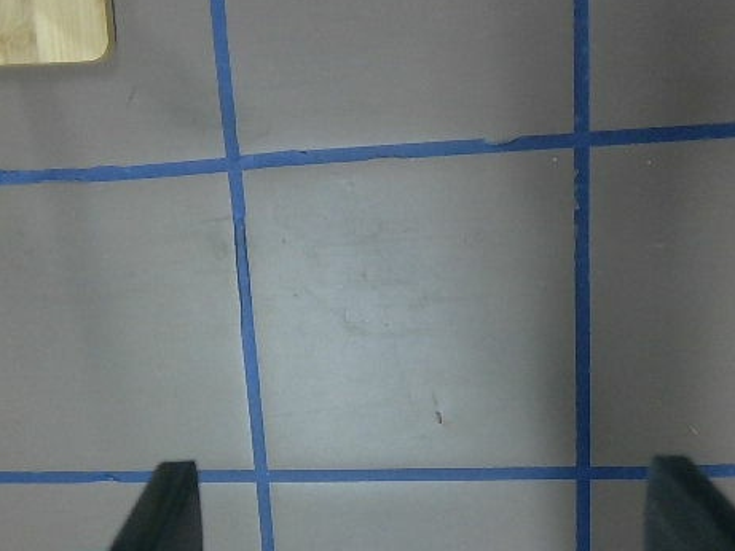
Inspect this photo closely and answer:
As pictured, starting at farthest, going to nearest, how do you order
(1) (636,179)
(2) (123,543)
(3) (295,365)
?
(3) (295,365)
(1) (636,179)
(2) (123,543)

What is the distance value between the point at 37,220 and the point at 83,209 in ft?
0.121

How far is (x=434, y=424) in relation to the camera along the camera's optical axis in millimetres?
525

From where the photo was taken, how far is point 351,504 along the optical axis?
538 millimetres

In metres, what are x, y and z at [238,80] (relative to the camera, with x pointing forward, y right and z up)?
(0.511, -0.089, 0.135)

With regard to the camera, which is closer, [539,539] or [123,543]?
[123,543]

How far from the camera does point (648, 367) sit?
506 millimetres

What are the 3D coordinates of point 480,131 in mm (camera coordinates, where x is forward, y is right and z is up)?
(499, 76, 97)

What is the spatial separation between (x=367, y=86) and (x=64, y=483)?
37.3 centimetres

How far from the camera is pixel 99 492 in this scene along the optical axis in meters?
0.556

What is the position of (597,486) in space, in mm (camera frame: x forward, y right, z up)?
(518, 162, -149)

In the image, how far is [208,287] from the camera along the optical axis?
53.1 centimetres

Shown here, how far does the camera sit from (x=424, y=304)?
517mm

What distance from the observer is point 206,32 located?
1.671 feet

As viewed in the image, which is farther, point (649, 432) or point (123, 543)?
point (649, 432)

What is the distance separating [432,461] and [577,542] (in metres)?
0.118

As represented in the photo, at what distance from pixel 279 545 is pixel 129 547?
0.463m

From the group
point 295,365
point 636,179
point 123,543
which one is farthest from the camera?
point 295,365

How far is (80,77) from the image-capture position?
20.55 inches

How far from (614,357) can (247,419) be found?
0.868 ft

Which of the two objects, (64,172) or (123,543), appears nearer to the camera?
(123,543)

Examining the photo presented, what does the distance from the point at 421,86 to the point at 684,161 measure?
181 mm

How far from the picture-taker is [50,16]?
508mm
